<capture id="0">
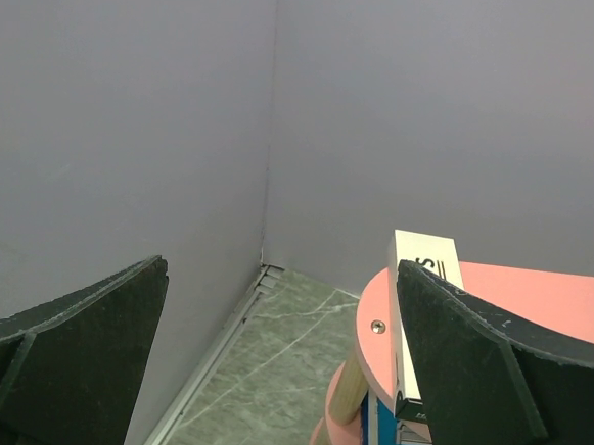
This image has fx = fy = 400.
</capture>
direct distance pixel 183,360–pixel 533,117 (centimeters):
60.5
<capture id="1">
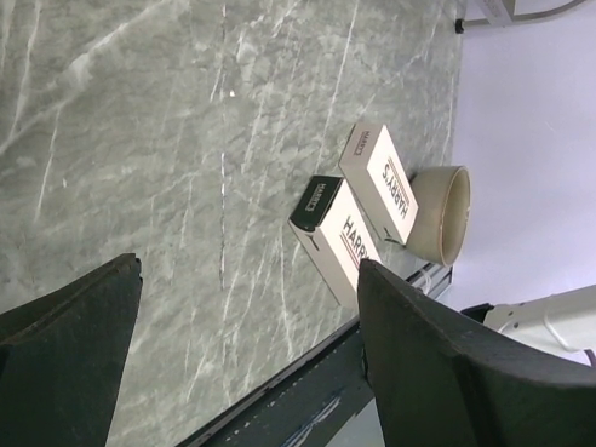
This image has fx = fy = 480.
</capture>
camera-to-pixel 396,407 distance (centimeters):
10.7
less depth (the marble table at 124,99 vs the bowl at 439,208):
marble table
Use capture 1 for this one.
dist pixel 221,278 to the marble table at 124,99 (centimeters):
15.5
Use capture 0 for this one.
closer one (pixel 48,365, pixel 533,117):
pixel 48,365
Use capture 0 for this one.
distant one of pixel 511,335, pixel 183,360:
pixel 183,360
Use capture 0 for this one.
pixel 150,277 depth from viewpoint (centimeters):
13.3
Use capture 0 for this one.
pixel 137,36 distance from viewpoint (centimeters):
32.6
